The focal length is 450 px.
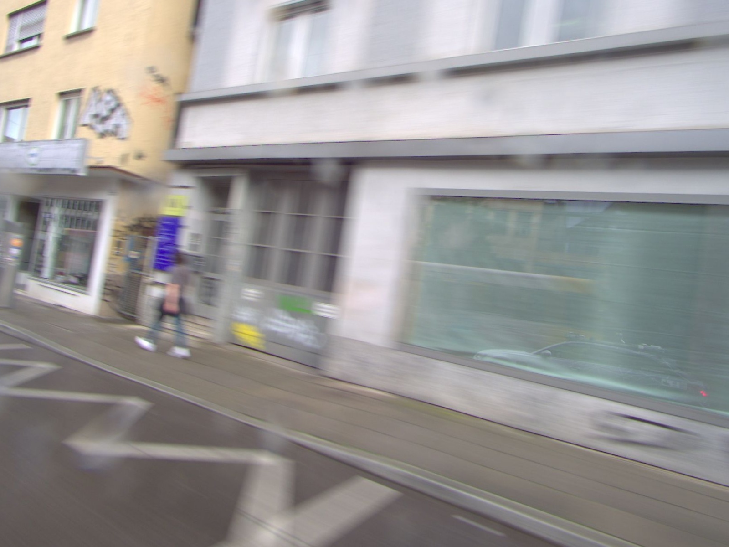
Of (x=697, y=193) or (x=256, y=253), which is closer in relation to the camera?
(x=697, y=193)

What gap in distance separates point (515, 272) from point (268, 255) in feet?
16.7

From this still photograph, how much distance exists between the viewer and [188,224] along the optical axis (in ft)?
29.7

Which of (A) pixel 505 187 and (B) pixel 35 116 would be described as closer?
(A) pixel 505 187

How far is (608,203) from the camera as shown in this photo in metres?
5.07

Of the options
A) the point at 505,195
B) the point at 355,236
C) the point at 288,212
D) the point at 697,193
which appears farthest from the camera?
the point at 288,212

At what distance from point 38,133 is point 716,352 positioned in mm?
16037

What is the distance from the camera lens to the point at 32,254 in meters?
13.9

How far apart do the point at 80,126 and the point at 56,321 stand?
17.5 feet

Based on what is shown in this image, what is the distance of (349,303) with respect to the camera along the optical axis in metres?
6.63

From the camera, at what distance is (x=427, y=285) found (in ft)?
19.8

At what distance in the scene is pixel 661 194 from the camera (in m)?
4.73

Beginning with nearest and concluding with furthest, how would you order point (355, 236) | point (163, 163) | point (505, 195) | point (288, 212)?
point (505, 195) < point (355, 236) < point (288, 212) < point (163, 163)

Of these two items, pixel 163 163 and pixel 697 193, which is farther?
pixel 163 163

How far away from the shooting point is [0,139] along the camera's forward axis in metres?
14.7

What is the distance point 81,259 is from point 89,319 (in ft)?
13.0

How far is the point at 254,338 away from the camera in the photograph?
26.3ft

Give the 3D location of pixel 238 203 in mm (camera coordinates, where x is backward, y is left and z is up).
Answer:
(-8287, 2297, 1229)

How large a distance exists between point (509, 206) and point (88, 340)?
6902 mm

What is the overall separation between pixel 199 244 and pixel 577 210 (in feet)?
23.5

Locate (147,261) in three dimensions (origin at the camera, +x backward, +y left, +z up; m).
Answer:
(-11.15, 5.33, 0.27)

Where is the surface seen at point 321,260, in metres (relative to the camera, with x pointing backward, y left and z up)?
(-7.44, 0.70, 0.20)

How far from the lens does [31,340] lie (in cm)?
715
